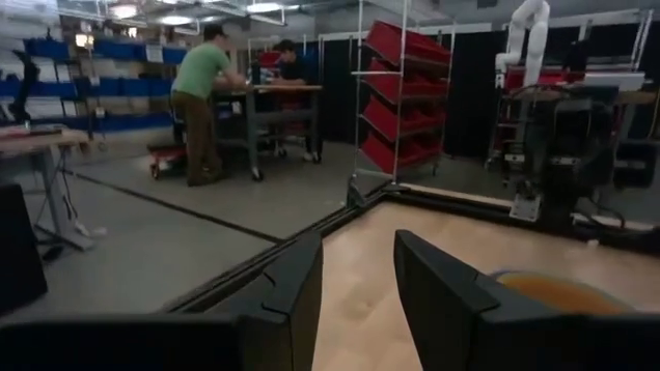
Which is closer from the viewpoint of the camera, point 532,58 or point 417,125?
point 532,58

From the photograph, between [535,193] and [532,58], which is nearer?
[535,193]

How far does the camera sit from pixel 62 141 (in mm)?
1843

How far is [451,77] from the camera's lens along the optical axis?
408.5 centimetres

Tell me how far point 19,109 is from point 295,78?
284.9 cm

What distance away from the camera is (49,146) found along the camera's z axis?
182.7 cm

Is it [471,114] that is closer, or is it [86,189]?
[86,189]

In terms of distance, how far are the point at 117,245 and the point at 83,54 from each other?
3.819 meters

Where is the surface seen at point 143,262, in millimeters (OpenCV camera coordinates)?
(-1134, 471, 2031)

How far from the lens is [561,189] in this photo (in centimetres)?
65.6

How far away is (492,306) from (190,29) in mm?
6624

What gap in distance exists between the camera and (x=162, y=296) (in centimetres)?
170.8

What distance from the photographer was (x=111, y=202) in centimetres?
301.1

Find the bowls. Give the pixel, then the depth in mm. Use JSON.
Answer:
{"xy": [557, 292], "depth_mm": 356}

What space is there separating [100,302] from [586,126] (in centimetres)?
202.2

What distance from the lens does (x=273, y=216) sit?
9.040 ft

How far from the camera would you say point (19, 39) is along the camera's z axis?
4248 millimetres

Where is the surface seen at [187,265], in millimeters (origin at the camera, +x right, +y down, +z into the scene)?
(-855, 483, 2004)
